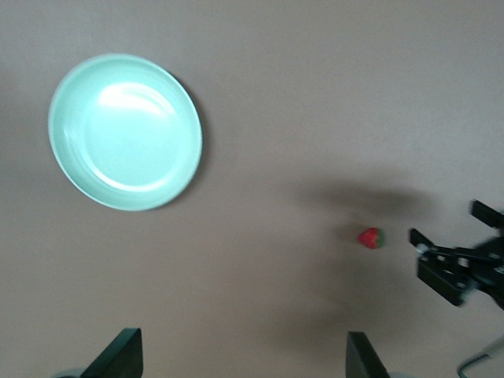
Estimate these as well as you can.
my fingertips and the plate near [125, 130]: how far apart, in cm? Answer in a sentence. From the end effector fingertips to the plate near [125, 130] it is 40.3 cm.
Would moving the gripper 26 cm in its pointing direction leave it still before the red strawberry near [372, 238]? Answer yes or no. Yes
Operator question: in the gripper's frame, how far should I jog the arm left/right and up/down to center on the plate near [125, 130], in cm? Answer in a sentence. The sideways and vertical offset from the gripper's axis to the plate near [125, 130] is 18.4 cm left and 15.6 cm up.
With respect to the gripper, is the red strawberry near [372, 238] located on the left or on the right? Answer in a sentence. Aligning the TCP with the red strawberry near [372, 238] requires a shift to the right.
